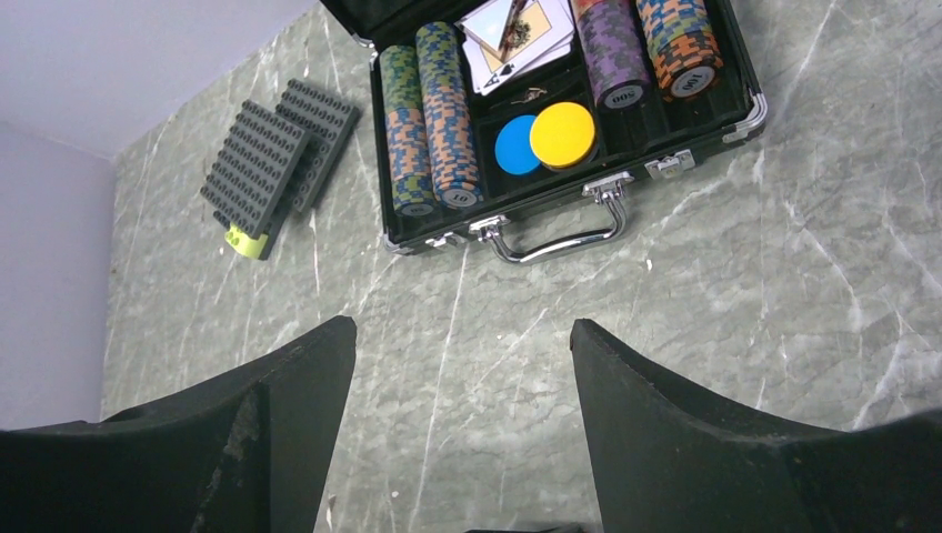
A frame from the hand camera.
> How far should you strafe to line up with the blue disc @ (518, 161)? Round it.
right by 4 cm
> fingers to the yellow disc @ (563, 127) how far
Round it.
26 cm
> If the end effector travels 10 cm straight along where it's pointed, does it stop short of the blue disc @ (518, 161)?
yes
